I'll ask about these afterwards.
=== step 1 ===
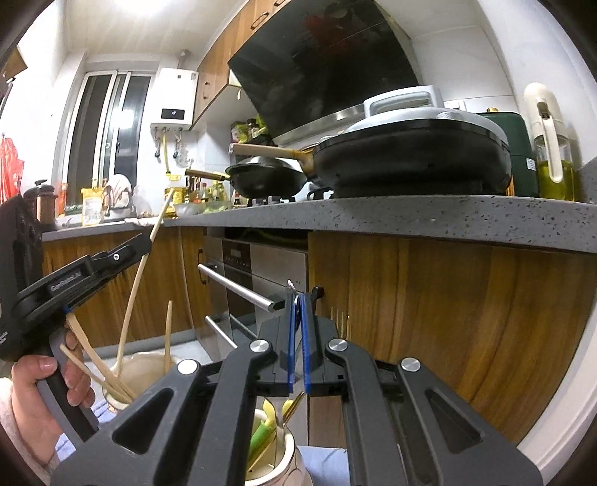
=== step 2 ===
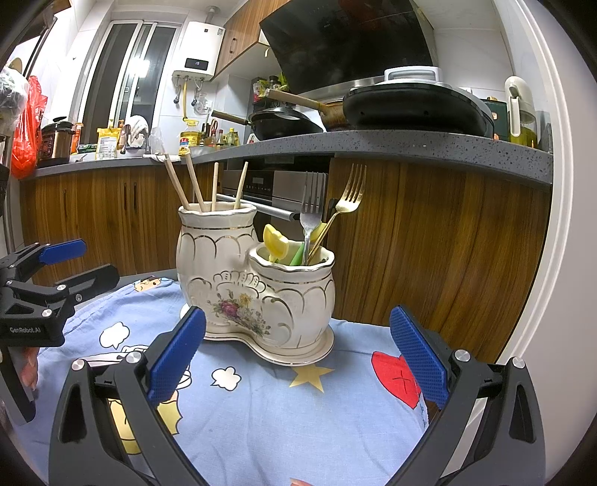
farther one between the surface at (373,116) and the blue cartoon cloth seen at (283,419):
surface at (373,116)
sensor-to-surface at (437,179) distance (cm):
30.3
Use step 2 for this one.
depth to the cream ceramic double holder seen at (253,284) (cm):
19.9
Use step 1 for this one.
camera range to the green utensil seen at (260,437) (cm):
13.3
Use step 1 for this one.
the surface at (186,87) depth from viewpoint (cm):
140.7
